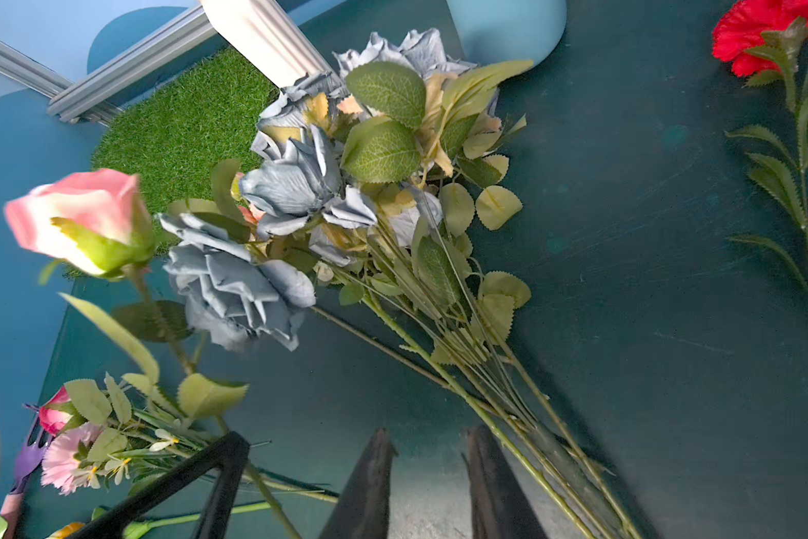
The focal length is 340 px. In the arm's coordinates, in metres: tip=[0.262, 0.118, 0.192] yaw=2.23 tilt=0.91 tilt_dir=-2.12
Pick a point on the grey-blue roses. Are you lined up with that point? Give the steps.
Grey-blue roses: pixel (240, 286)
Where the gripper would land, going straight down: (529, 420)
Gap right in the picture: about -0.125 m
Gap up in the picture: about 0.068 m
Picture right, in the arm's axes = (cos(yaw), sin(yaw)) = (cos(2.23), sin(2.23)) = (-0.612, 0.790)
Picture up, in the arm's axes = (-sin(yaw), cos(yaw)) = (-0.790, -0.612)
Move = gap right * picture right + gap up * picture up = -0.125 * (-0.612, 0.790) + 0.068 * (-0.790, -0.612) = (0.023, -0.140) m
Goal = tip + move = (0.262, 0.118) + (0.023, -0.140) = (0.285, -0.022) m
Distance to move = sqrt(0.023^2 + (-0.140)^2) = 0.142 m
Lined up (within 0.02 m)? 0.142 >= 0.02, so no
